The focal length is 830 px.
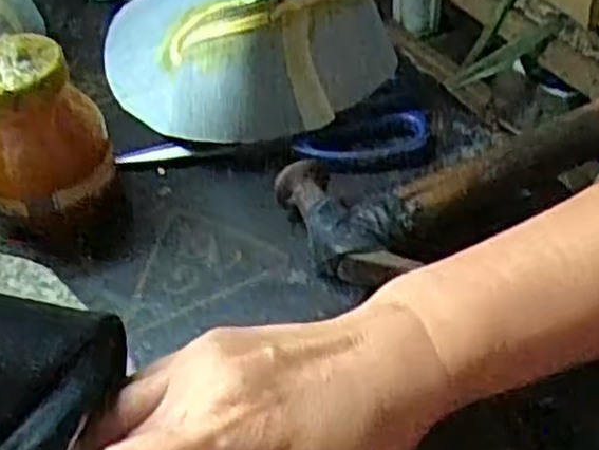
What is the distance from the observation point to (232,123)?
467 millimetres

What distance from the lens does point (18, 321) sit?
0.282m

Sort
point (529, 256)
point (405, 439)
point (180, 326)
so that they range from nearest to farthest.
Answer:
1. point (405, 439)
2. point (529, 256)
3. point (180, 326)

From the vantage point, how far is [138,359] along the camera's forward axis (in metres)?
0.386

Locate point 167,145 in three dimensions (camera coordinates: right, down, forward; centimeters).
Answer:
(-7.8, -4.7, 49.0)

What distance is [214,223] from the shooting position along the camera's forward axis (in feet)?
1.460

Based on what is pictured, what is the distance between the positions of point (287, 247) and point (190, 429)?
0.183 m

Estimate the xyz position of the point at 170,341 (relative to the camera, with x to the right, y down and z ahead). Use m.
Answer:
(-0.061, 0.055, 0.387)

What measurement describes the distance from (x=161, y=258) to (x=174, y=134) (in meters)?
0.092

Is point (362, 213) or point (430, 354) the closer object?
point (430, 354)

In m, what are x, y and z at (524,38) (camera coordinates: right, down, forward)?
(0.313, -0.260, 1.184)

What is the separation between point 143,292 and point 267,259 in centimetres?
6.5

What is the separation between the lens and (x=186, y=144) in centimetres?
48.2

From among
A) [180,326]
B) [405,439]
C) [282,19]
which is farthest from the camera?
[282,19]

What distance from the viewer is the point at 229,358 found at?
10.84 inches

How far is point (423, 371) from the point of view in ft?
0.939

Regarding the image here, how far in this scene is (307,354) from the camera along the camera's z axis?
282 millimetres

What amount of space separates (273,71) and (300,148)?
45mm

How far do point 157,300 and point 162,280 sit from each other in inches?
0.60

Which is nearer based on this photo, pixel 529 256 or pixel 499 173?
pixel 529 256

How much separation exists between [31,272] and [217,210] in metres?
0.106

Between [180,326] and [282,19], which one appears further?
[282,19]
